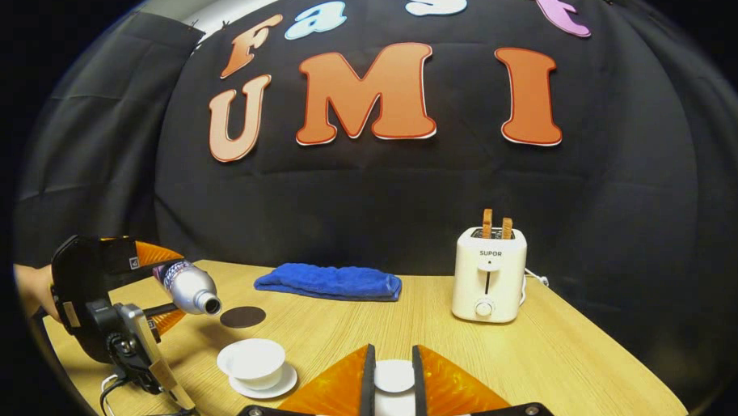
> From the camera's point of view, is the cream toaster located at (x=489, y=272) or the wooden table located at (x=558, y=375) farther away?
The cream toaster is further away.
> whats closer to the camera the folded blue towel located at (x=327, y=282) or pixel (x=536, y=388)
The nearer one is pixel (x=536, y=388).
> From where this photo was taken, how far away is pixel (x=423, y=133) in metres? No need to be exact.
I'd estimate 0.58 metres.
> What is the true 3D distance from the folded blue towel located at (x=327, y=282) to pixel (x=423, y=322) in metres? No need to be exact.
0.26 metres
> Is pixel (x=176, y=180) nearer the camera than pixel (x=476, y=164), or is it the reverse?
I'd say pixel (x=476, y=164).
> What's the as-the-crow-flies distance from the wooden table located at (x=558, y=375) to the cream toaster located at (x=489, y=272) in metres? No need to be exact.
Around 0.21 metres.
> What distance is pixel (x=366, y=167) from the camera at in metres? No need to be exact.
Estimated at 0.65 metres.
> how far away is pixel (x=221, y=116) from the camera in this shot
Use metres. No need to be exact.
Roughly 0.81 metres.
